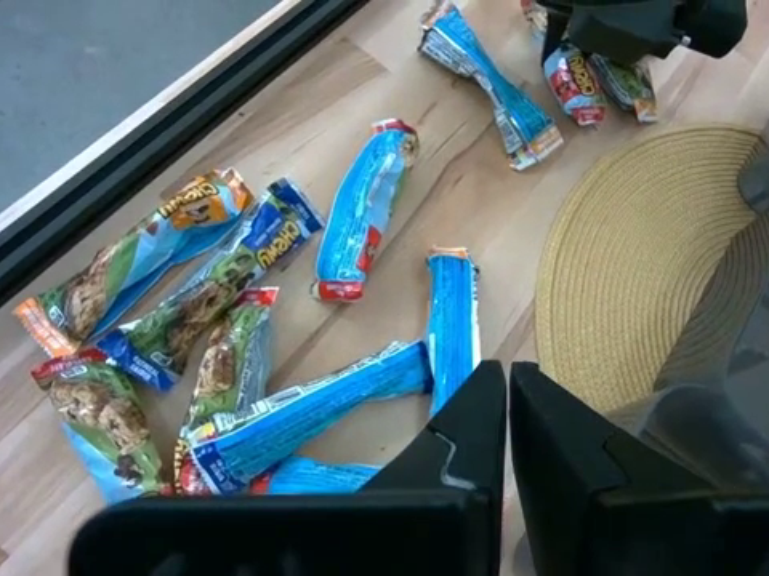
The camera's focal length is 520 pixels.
Operator: From the camera's view, does the gripper sit left or right of the wrapper seen at (72, 312)?
Robot: right
Operator: Image-frame direction for moving the black frame rail seen at (12, 258) into line with the gripper: left or right?
Robot: right
